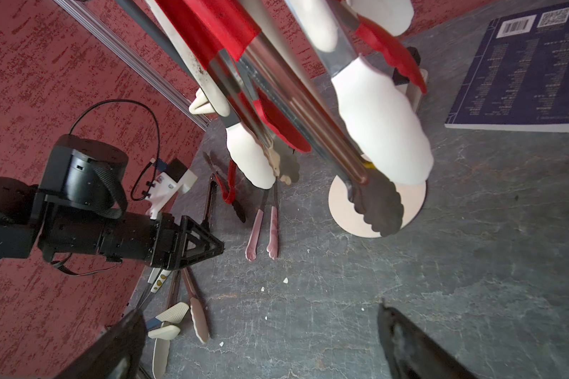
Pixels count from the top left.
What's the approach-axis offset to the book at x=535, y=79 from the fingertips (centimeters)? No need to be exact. 26cm
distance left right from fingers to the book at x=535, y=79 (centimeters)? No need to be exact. 34cm to the right
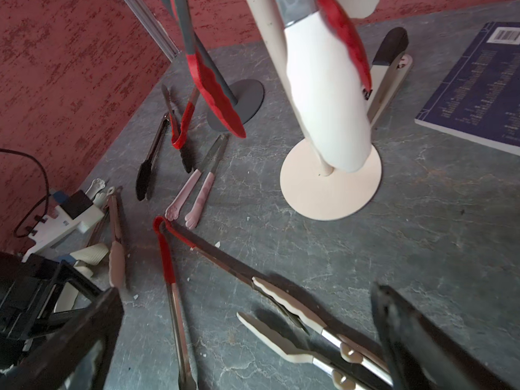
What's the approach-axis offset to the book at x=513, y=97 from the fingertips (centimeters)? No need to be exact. 24cm
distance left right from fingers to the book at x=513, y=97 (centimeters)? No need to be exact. 31cm to the right
